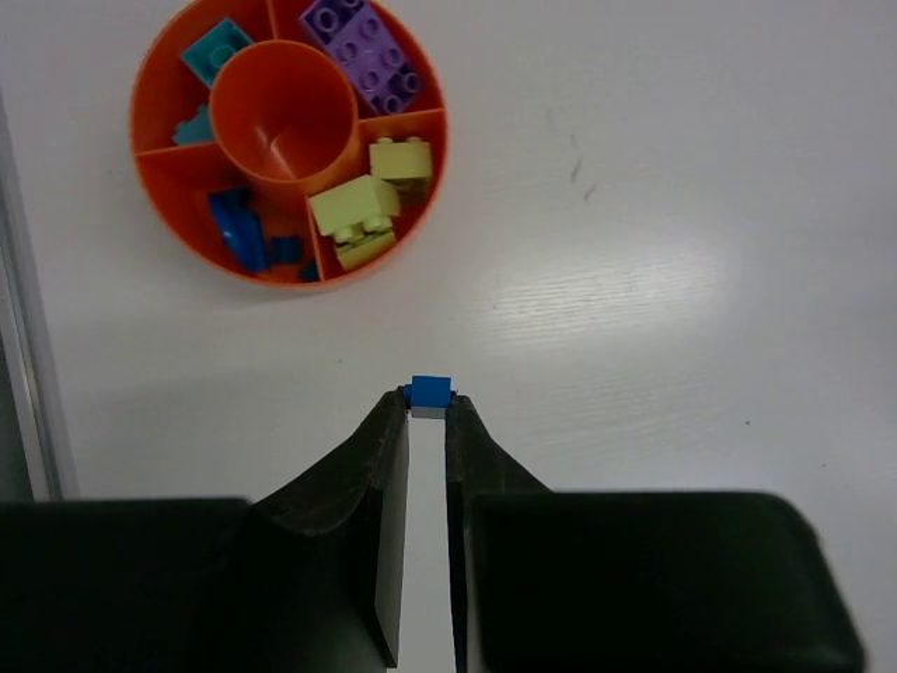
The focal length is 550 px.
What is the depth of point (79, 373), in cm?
33.9
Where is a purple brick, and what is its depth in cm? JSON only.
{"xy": [351, 31], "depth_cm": 25.5}
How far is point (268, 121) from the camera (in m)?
0.297
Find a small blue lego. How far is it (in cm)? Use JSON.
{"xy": [213, 49], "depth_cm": 27.7}
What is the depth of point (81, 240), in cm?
33.8
